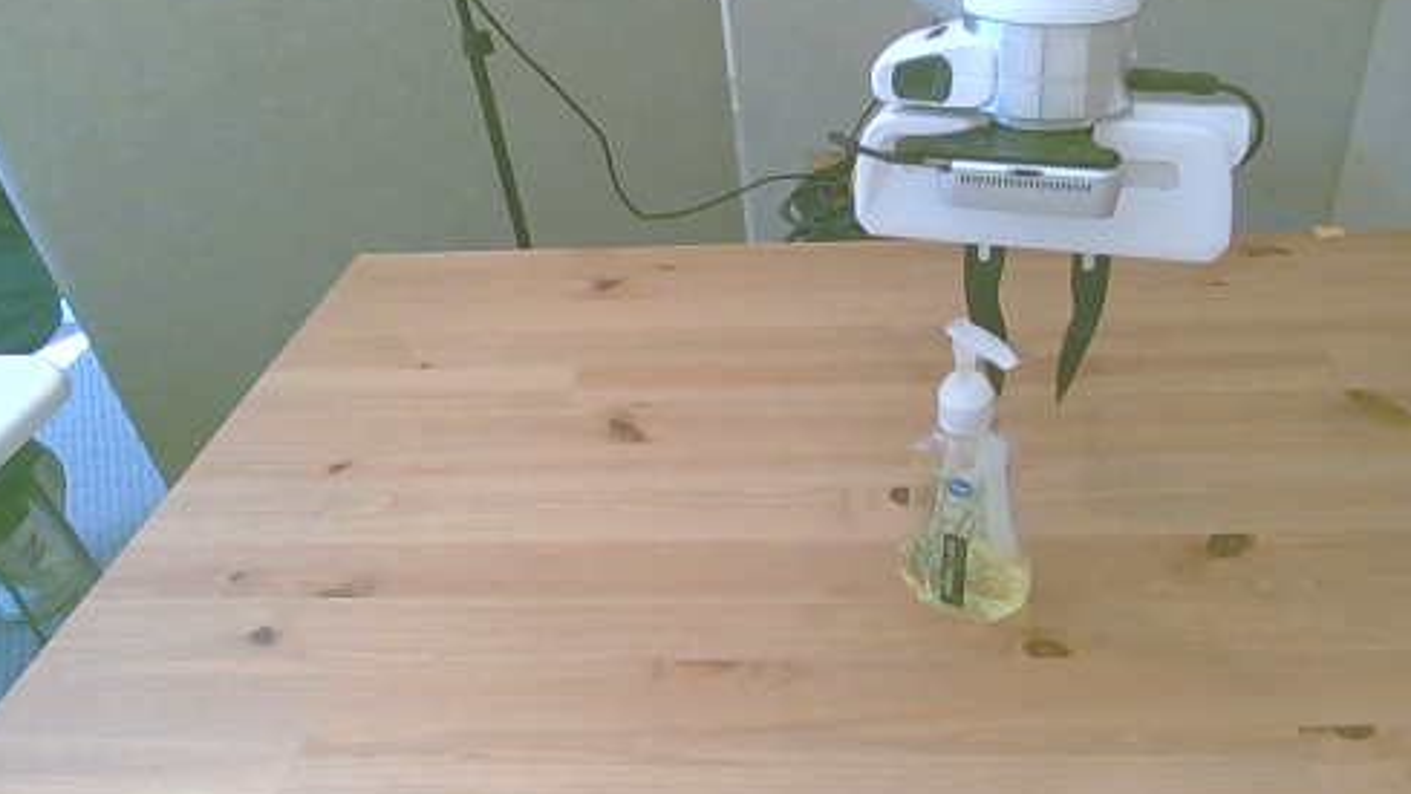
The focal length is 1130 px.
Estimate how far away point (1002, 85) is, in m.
0.545
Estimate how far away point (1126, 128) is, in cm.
56.2
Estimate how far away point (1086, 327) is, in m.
0.624
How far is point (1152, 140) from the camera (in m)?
0.561
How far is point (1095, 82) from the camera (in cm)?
54.0
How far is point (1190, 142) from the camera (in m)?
0.557
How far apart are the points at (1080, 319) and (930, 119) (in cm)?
14.0
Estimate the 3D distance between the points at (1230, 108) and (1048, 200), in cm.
10.0
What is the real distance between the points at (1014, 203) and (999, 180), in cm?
1.5
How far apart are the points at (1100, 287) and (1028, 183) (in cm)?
7.2
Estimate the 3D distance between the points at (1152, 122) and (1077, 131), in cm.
3.7
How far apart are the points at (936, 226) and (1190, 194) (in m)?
0.133
